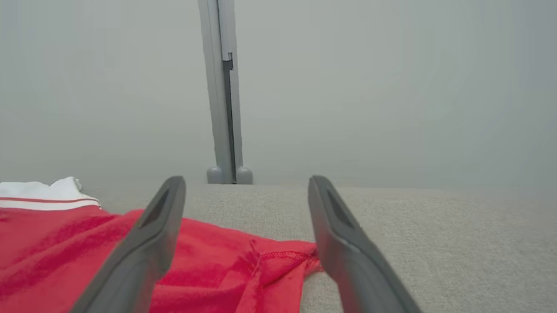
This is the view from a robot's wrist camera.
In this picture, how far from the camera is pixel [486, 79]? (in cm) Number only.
65

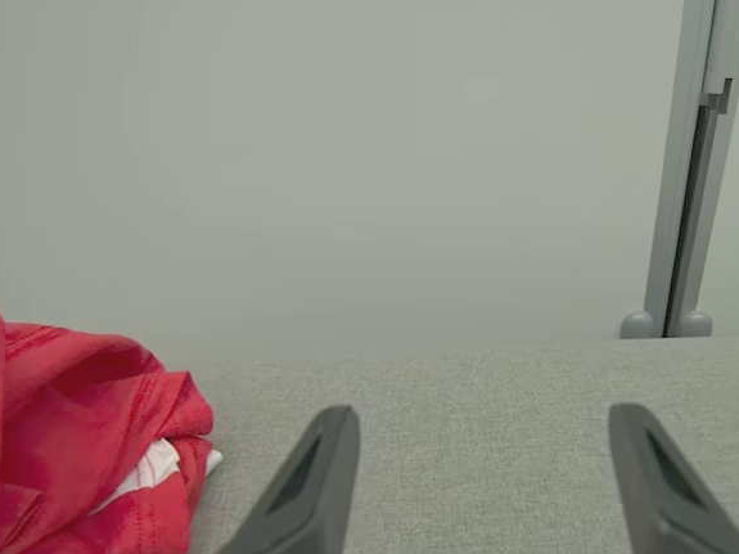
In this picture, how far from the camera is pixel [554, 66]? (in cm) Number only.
65

